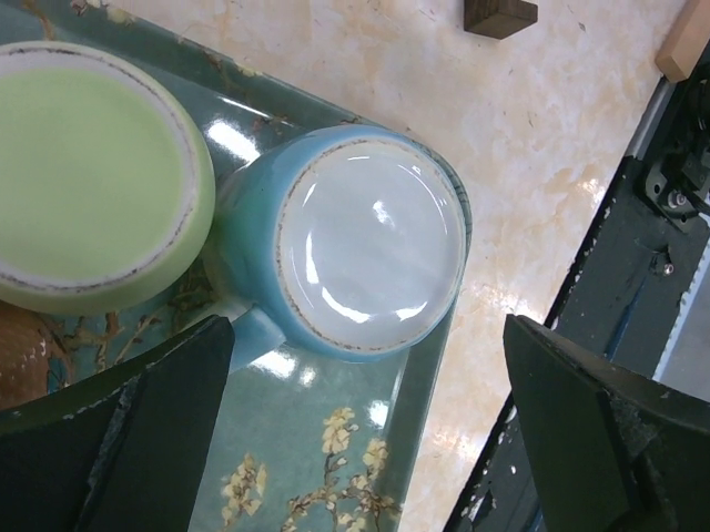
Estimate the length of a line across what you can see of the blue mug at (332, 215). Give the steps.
Real span ≈ 7.6 cm
Edges: (327, 128), (341, 360)
Apparent span = √((341 - 327)² + (360 - 128)²) = 232 px
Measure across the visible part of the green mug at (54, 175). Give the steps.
Real span ≈ 6.1 cm
Edges: (7, 301), (102, 52)
Apparent span = √((102 - 7)² + (301 - 52)²) = 267 px
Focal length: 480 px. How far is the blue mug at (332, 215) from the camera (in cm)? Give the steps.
Distance from the camera = focal length · real span / apparent span = 480 · 7.6 / 232 = 15.7 cm
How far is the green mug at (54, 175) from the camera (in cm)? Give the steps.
Distance from the camera = focal length · real span / apparent span = 480 · 6.1 / 267 = 11.0 cm
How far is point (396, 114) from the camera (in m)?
0.266
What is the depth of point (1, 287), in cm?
10.4
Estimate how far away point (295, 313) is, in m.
0.147
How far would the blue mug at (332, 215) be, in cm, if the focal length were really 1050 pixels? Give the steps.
Distance from the camera = focal length · real span / apparent span = 1050 · 7.6 / 232 = 34.4 cm
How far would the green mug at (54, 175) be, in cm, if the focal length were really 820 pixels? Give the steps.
Distance from the camera = focal length · real span / apparent span = 820 · 6.1 / 267 = 18.7 cm
